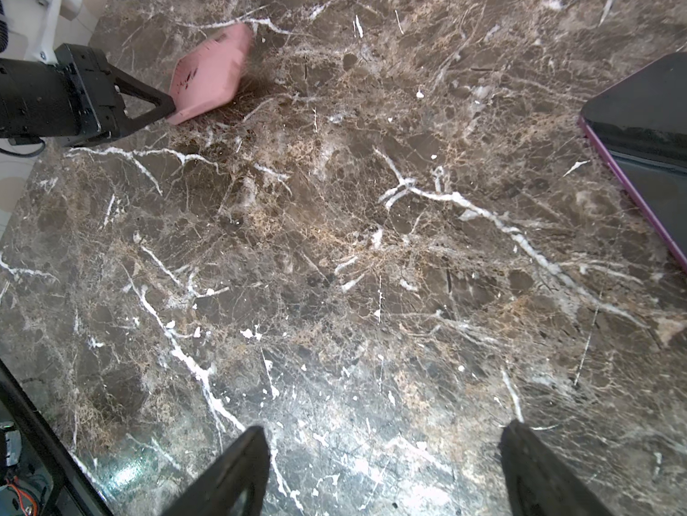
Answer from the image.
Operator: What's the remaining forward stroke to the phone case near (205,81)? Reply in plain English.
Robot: The forward offset of the phone case near (205,81) from the gripper's fingertips along the gripper's pointing direction is 32.2 cm.
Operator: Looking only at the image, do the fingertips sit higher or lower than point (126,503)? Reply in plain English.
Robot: In the image, the fingertips appear higher than point (126,503).
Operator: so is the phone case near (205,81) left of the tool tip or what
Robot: yes
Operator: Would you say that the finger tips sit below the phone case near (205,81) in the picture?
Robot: Yes.
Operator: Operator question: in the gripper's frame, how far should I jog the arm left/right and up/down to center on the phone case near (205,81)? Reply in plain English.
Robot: The in-plane displacement from the gripper axis to the phone case near (205,81) amounts to 19.2 cm to the left and 10.6 cm up.
